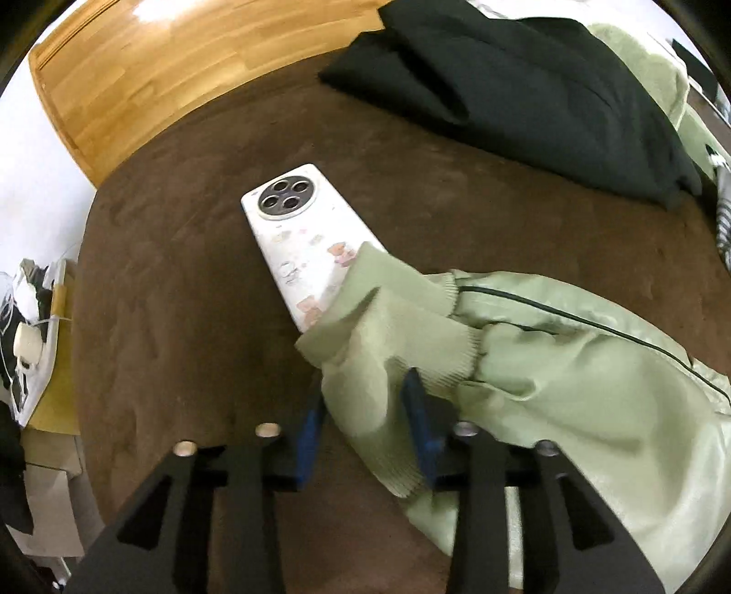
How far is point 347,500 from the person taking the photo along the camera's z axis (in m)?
0.134

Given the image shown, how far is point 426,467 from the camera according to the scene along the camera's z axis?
0.067 meters

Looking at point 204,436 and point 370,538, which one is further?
point 204,436

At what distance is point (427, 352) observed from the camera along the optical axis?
13.0 cm

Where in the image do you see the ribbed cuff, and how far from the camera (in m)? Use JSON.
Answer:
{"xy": [388, 347], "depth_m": 0.129}

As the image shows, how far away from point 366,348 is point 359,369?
0.011 meters

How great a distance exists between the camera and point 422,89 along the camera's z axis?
25.5 cm

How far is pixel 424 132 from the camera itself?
0.889 feet

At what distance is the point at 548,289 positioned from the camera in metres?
0.141

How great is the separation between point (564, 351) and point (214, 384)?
0.216m

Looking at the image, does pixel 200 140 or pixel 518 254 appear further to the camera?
pixel 200 140

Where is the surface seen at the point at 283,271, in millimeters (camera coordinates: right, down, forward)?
(-58, -24, 199)

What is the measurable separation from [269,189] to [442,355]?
0.216 meters

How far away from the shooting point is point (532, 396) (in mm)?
112

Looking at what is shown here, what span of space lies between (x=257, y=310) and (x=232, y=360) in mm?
40

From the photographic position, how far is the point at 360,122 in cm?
29.0

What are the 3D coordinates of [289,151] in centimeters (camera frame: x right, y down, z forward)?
(-8.2, -17.1, 27.4)

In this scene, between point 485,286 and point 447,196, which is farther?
point 447,196
